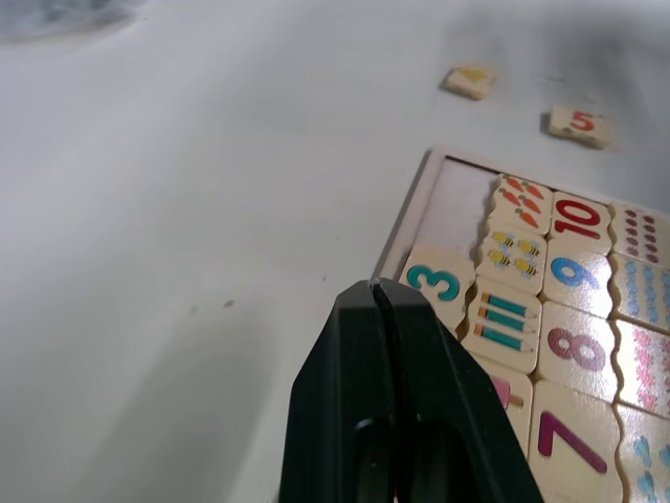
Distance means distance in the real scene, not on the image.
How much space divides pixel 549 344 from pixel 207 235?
0.14m

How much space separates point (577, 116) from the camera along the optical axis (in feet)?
0.85

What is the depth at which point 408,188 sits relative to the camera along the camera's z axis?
0.21 meters

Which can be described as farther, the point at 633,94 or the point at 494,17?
the point at 494,17

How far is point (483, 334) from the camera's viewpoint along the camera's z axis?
0.15m

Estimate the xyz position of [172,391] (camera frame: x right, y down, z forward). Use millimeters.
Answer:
(-53, 46, 134)

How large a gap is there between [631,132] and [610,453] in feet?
0.71

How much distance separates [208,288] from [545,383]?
0.420 ft

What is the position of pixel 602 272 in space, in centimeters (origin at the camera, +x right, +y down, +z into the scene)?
(11.7, 0.9, 17.8)

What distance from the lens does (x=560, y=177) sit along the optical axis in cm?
22.4

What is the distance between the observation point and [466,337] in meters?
0.15

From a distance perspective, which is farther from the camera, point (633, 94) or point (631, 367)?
point (633, 94)

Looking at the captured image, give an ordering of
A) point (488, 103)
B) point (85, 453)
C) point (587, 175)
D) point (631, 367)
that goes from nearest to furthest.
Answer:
point (85, 453) → point (631, 367) → point (587, 175) → point (488, 103)

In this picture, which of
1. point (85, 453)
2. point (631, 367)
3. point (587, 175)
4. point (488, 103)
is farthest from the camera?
point (488, 103)

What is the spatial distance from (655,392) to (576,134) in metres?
0.16

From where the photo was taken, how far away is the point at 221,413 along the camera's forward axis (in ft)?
0.43

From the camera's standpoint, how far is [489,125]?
0.25m

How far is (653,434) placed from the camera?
13.6cm

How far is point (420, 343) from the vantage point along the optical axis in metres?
0.07

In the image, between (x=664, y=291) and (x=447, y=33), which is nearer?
(x=664, y=291)

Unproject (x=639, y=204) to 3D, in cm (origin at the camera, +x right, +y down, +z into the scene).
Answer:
(16.2, -2.5, 21.6)

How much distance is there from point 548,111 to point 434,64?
0.09m

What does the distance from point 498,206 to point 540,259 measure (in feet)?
0.11
